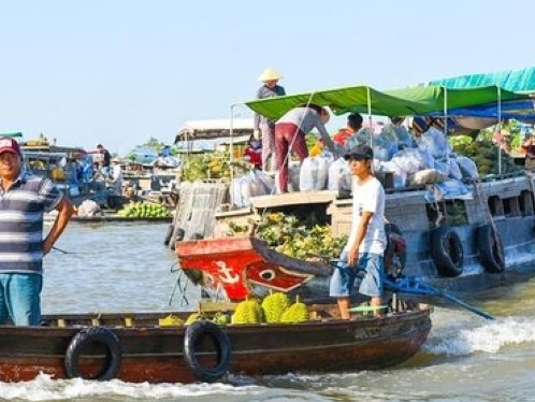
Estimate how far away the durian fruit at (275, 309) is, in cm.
867.2
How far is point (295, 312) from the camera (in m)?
8.602
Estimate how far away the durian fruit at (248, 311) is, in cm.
851.6
